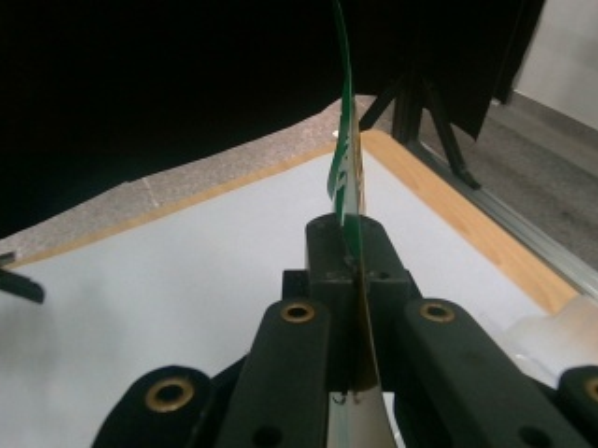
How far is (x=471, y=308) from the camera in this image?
390 millimetres

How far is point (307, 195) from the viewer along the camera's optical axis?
50.8 cm

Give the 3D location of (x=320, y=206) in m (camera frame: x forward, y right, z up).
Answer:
(0.496, 0.026, 0.022)

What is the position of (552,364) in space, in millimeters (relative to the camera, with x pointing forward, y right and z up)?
(311, 197, -110)

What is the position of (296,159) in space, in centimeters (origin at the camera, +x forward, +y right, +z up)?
(56.1, -0.4, 8.9)

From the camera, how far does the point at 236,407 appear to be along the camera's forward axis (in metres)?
0.052

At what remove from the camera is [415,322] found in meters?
0.068

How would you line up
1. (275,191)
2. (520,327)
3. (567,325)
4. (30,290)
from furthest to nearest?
(275,191), (30,290), (520,327), (567,325)

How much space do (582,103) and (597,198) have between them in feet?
1.294

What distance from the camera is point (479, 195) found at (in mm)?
1383

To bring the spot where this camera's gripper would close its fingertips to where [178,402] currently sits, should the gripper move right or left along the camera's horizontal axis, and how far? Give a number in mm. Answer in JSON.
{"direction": "left", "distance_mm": 27}

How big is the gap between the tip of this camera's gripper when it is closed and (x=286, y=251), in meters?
0.340

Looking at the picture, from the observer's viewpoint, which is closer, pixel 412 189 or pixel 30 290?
pixel 30 290

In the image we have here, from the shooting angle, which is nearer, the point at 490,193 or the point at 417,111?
the point at 490,193

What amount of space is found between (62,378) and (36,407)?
0.029 metres

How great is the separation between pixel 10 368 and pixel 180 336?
6.16 inches

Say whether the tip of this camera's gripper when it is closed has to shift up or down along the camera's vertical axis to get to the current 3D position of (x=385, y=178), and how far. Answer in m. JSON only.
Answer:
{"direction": "up", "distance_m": 0.065}

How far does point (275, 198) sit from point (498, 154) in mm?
1316

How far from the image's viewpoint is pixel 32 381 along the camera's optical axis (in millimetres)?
367

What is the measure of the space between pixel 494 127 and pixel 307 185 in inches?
55.59

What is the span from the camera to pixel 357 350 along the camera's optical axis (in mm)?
80

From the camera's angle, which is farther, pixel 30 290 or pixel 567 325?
pixel 30 290

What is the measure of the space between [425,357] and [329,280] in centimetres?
2.5

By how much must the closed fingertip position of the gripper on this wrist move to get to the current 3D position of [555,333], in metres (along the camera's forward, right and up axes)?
(0.191, 0.184, -0.077)

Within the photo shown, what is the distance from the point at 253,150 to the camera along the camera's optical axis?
5.190ft

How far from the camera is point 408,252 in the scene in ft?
1.441

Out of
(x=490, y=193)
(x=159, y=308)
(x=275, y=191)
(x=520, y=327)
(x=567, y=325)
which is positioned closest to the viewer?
(x=567, y=325)
